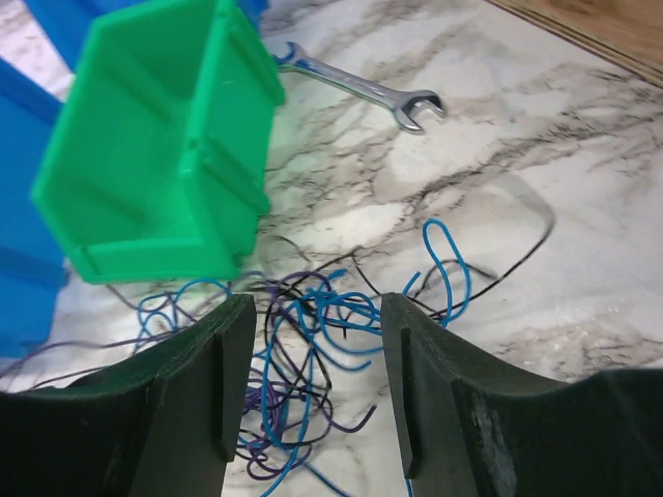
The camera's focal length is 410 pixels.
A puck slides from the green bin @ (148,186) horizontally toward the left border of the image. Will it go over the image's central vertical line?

no

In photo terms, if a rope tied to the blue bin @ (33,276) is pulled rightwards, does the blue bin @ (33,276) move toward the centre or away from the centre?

toward the centre

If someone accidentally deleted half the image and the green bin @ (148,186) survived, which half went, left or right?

right

